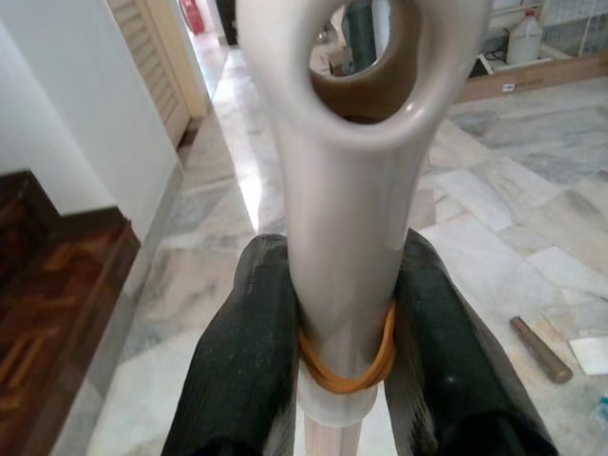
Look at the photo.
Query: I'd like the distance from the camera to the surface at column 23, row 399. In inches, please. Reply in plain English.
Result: It's about 31.9 inches away.
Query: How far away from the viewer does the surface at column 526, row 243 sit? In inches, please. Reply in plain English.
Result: The camera is 43.0 inches from the surface at column 526, row 243.
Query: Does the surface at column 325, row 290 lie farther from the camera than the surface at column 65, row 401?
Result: no
